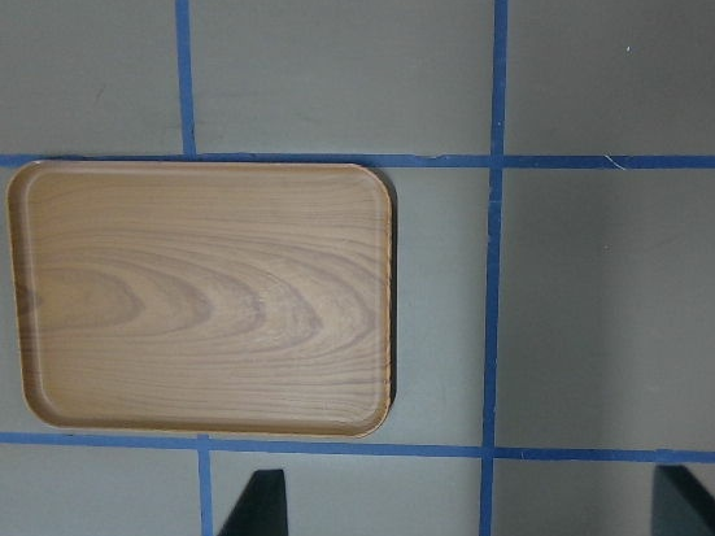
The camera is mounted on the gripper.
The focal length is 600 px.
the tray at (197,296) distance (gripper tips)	38.6 cm.
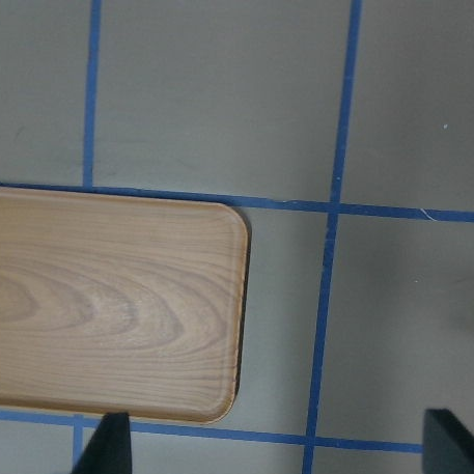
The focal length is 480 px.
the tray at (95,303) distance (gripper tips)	35.2 cm.
